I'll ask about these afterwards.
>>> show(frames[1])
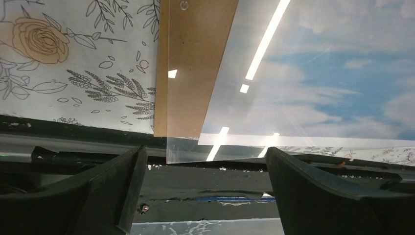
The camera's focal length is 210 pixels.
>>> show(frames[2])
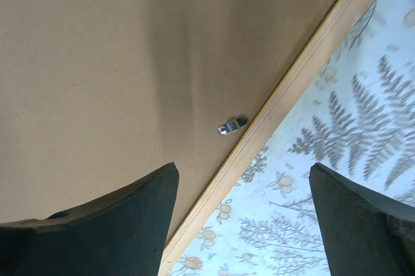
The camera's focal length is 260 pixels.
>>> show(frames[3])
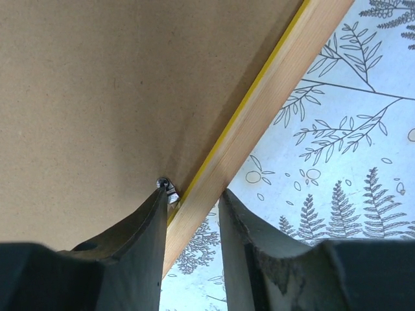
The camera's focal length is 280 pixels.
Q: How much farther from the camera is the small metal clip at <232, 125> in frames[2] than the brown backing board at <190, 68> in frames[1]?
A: 4.7 centimeters
